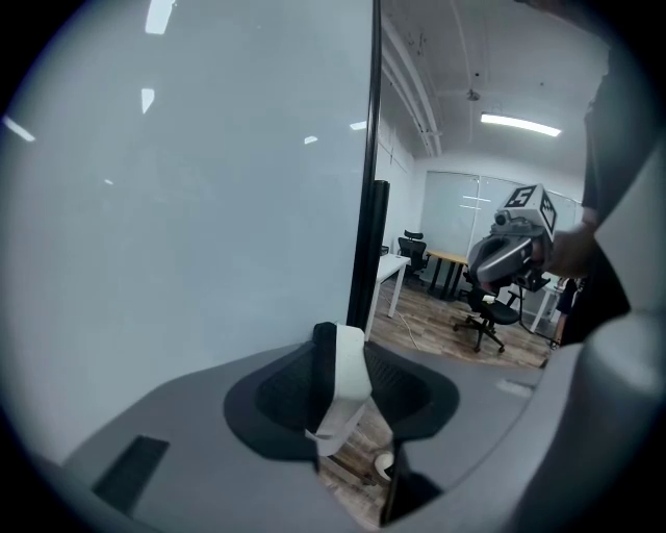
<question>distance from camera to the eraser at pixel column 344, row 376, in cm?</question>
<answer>9.4 centimetres, roughly.</answer>
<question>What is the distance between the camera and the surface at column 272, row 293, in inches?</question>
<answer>Close to 3.8 inches.</answer>
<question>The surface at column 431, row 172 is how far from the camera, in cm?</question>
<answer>The depth is 277.4 centimetres.</answer>
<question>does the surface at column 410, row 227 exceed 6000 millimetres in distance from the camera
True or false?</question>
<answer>False</answer>
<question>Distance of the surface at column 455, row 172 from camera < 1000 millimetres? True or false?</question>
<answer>False</answer>
